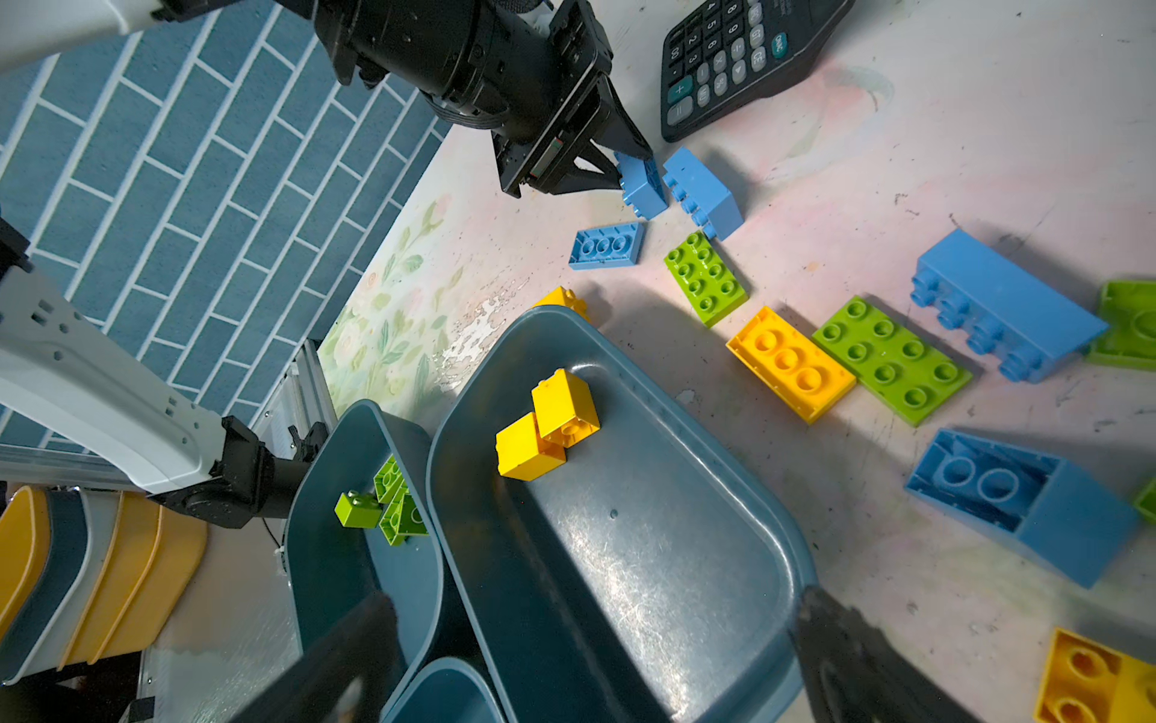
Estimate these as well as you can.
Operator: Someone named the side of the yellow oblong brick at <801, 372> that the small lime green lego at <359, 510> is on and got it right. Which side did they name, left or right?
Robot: left
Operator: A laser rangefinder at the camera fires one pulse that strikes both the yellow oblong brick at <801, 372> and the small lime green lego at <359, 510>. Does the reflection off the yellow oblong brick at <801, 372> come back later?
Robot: no
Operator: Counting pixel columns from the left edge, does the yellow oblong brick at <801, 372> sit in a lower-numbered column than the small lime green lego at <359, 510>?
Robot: no
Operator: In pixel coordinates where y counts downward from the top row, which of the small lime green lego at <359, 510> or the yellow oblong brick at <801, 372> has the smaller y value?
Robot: the yellow oblong brick
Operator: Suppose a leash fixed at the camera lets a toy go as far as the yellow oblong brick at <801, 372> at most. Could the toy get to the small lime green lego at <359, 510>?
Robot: no
